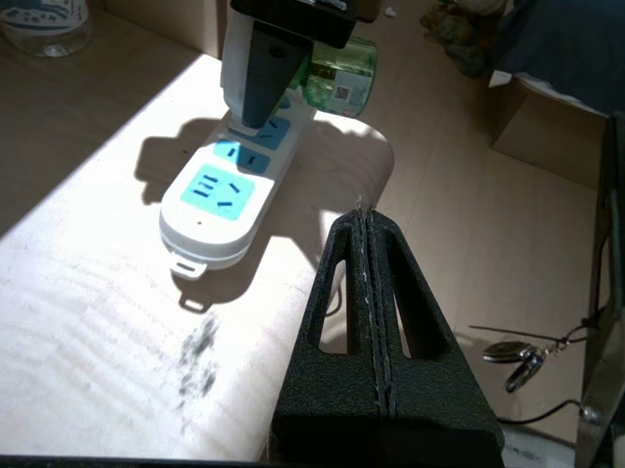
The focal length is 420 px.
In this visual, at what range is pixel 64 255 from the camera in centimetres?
31.0

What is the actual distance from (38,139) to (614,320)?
1.455 feet

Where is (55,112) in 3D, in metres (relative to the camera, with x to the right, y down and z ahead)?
(-0.221, -0.104, 0.373)

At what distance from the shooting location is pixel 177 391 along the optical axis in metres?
0.267

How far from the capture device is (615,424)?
0.234 metres

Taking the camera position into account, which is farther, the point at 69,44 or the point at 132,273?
the point at 69,44

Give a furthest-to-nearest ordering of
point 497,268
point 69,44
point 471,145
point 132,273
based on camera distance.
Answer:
point 471,145
point 497,268
point 69,44
point 132,273

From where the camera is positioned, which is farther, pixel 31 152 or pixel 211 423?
pixel 31 152

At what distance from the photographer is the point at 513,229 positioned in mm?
1300

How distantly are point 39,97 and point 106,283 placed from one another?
0.640 feet

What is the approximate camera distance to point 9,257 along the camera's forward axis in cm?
30.3

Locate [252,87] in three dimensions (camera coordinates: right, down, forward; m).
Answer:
(-0.033, -0.083, 0.243)

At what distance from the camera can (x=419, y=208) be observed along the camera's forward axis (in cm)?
126.1

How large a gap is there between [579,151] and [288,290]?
1.369 metres

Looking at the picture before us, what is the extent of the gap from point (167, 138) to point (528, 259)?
1172mm

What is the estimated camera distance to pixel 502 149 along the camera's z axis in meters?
1.428

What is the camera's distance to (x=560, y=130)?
1292 millimetres

